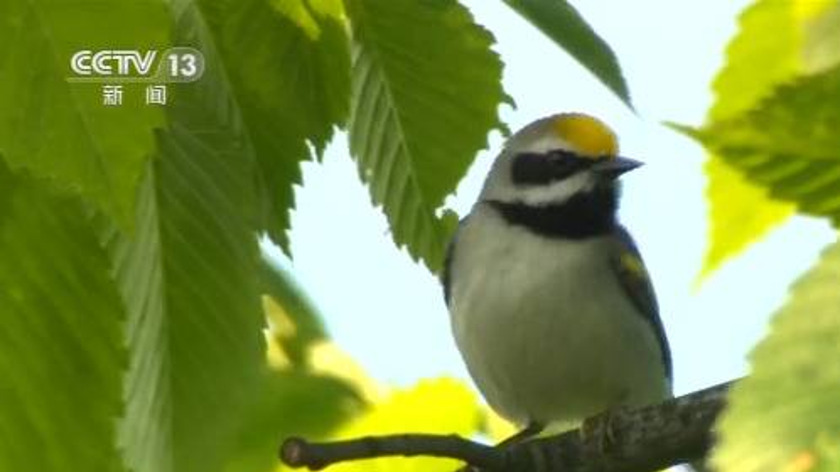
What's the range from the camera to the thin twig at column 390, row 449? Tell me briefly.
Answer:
The distance from the camera to the thin twig at column 390, row 449 is 60.2cm.
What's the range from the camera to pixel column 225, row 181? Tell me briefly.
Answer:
The distance from the camera to pixel column 225, row 181 is 63.9cm.
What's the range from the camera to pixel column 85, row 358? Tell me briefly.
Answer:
The distance from the camera to pixel column 85, row 358 is 60.6cm.
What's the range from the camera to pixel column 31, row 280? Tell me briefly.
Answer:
The distance from the camera to pixel column 31, row 280 is 60.8cm.
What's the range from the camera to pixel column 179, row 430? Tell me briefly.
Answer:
The distance from the camera to pixel column 179, row 430 is 62.3cm.
